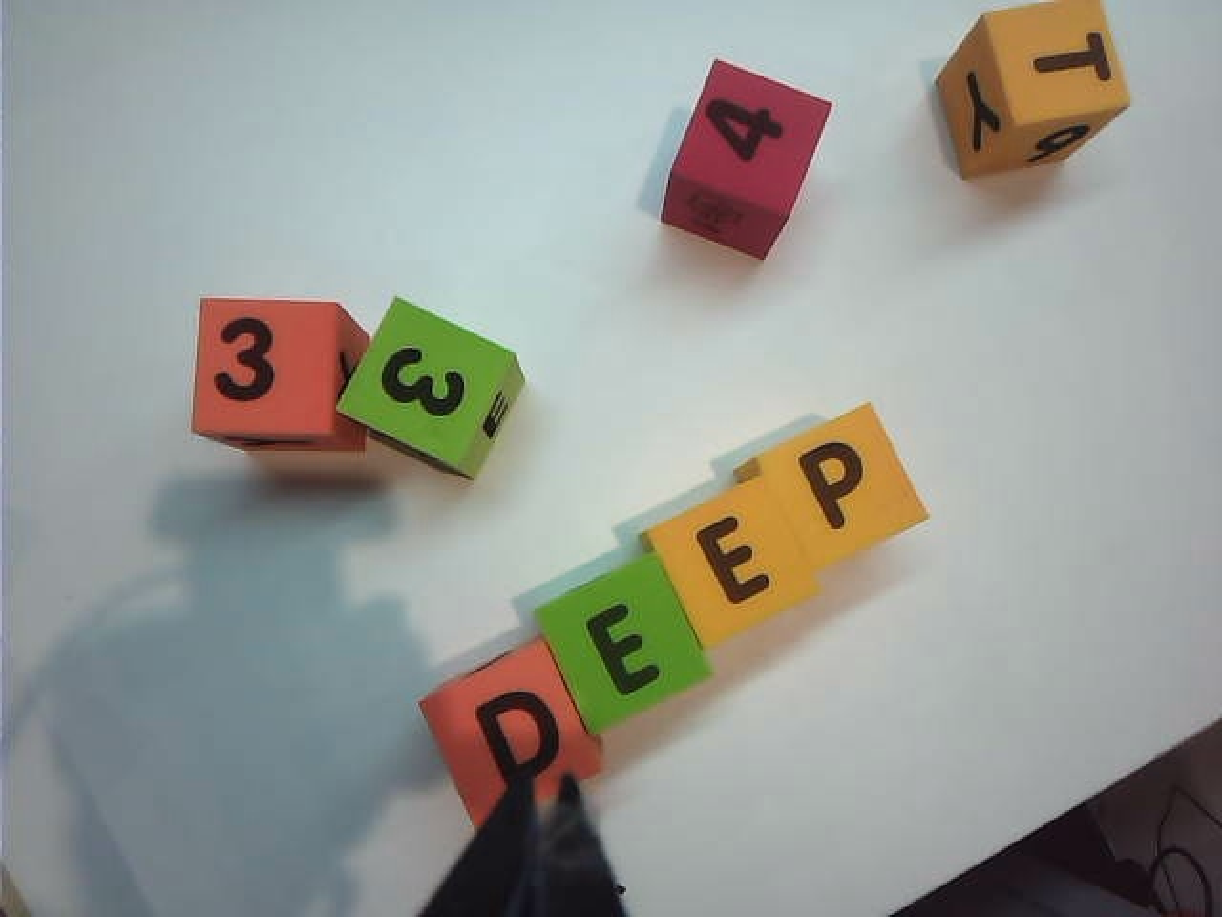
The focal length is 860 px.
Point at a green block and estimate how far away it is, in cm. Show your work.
Position in the image: (434, 386)
Opposite edges: (403, 447), (462, 329)
Span in the image = √((462 − 403)² + (447 − 329)²) = 132 px
Physical span ≈ 5.0 cm
Depth = focal length × physical span ÷ span in the image = 860 × 5.0 ÷ 132 = 32.6 cm
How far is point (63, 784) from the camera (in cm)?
35.1
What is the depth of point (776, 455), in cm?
33.0
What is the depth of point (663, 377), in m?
0.382
